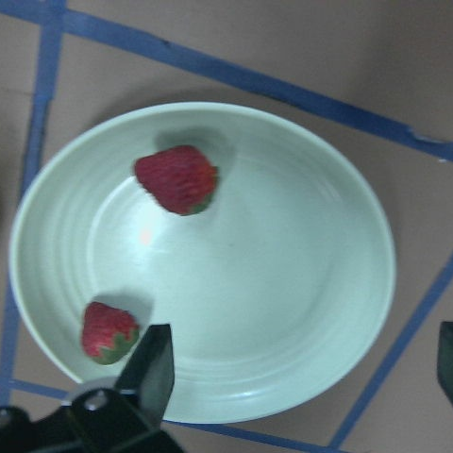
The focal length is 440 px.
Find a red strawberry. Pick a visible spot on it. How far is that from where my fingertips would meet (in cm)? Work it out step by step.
Where the fingertips would meet: pixel (304, 332), depth ≈ 15.9 cm
Red strawberry: pixel (177, 175), depth ≈ 21.3 cm
Ahead = object depth - fingertip depth = 21.3 - 15.9 = 5.4 cm
Right of the fingertips ≈ -5.7 cm
Down from the fingertips ≈ -6.3 cm
Straight-line distance = √(ahead² + right² + down²) = √(5.4² + (-5.7)² + (-6.3)²) = 10.1 cm
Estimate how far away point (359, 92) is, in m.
0.23
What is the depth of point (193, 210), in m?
0.23
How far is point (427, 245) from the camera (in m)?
0.27
